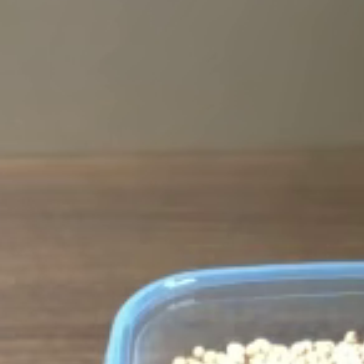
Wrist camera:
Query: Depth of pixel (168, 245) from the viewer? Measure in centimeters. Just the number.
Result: 50.9
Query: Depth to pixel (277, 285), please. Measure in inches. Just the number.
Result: 13.6
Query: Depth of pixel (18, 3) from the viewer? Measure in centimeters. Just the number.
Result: 59.0
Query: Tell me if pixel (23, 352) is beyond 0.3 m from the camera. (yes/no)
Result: Yes
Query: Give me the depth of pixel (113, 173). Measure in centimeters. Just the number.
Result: 60.4
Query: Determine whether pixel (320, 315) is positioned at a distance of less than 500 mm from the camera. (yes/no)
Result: Yes
